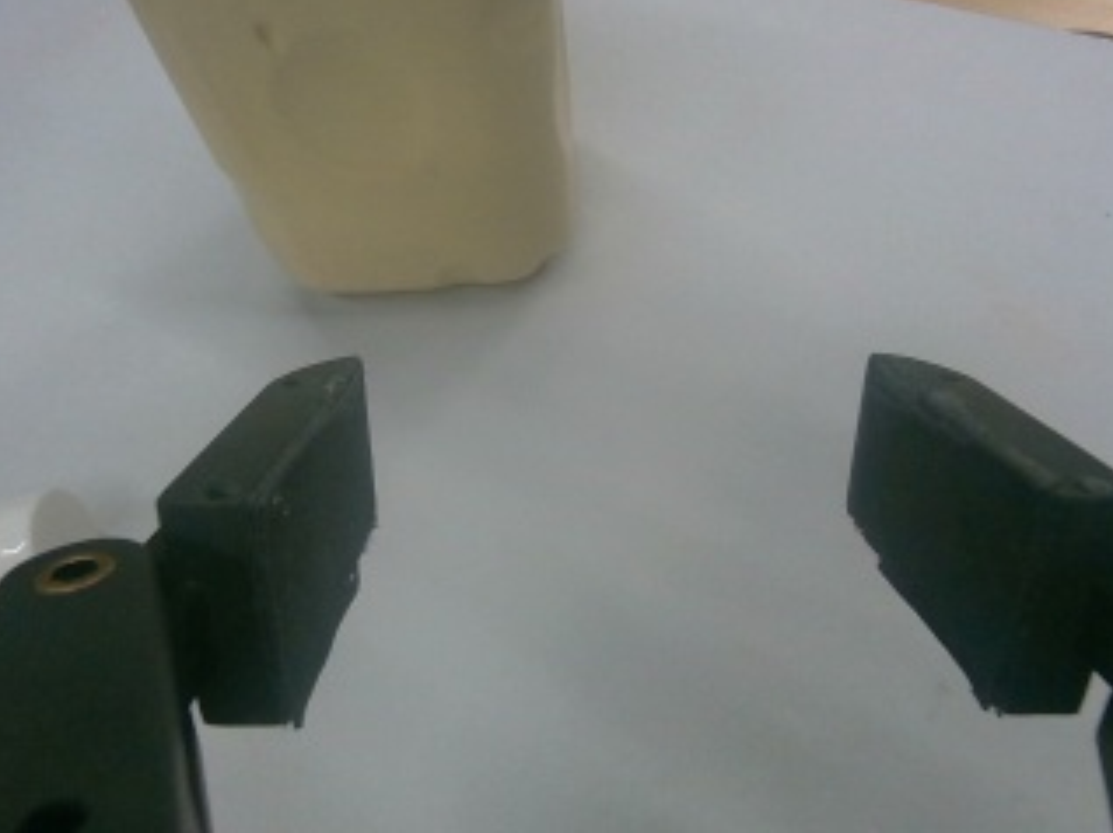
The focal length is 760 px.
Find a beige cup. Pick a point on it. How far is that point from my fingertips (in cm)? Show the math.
Where the fingertips would meet: at (619, 457), depth ≈ 11.2 cm
Beige cup: at (376, 99), depth ≈ 15.3 cm
Forward = object depth − fingertip depth = 15.3 − 11.2 = 4.1 cm
Right of the fingertips ≈ -4.6 cm
Down from the fingertips ≈ -7.0 cm
Total distance = √(forward² + right² + down²) = √(4.1² + (-4.6)² + (-7.0)²) = 9.3 cm
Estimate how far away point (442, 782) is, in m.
0.141
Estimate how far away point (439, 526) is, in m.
0.171
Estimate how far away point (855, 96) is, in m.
0.243
